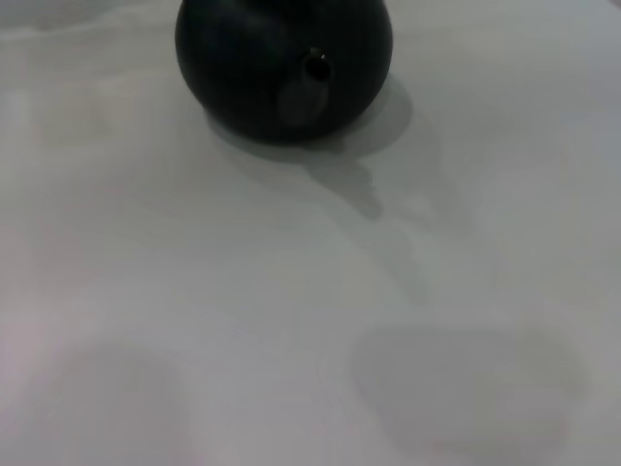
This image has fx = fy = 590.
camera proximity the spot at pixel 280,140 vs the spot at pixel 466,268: The spot at pixel 466,268.
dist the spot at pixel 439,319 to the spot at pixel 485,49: 254 mm.
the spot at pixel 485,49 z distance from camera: 445 mm.
